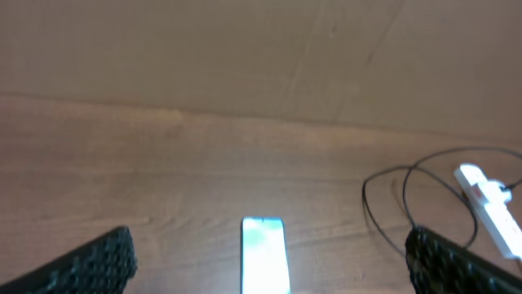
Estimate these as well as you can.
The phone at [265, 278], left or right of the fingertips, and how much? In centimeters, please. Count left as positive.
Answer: -0.6
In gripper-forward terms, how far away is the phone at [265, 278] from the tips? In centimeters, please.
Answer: 21.3
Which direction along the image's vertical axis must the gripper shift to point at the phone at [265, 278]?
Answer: down
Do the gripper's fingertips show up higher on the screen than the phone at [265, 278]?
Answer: yes
